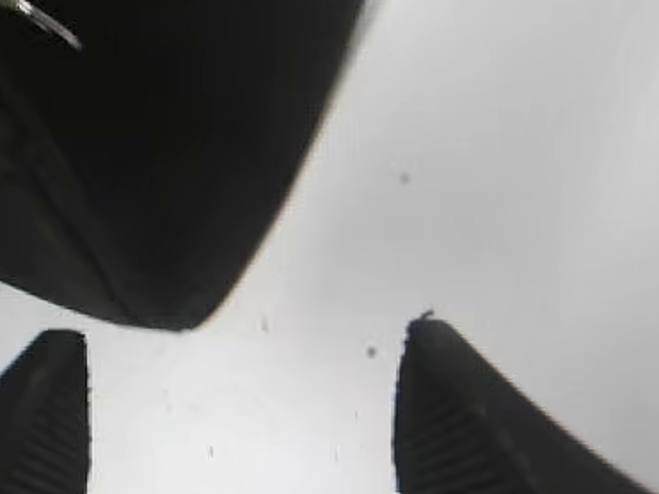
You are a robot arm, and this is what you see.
How far does point [473, 470] sit from point [505, 73]? (Unit: cm)
27.0 cm
How far does point [333, 109] sit from point [246, 434]? (Unit: cm)
13.3 cm
How far does point [377, 64] sit from point [563, 279]? (Unit: cm)
10.9 cm
How far does the camera sit from point [246, 434]? (Unit: cm)
34.6 cm
Compare the depth of point [473, 470] and point [333, 109]. Which is farther?
point [333, 109]
Estimate how far from the lens point [563, 279] is. (Unit: cm)
33.8 cm
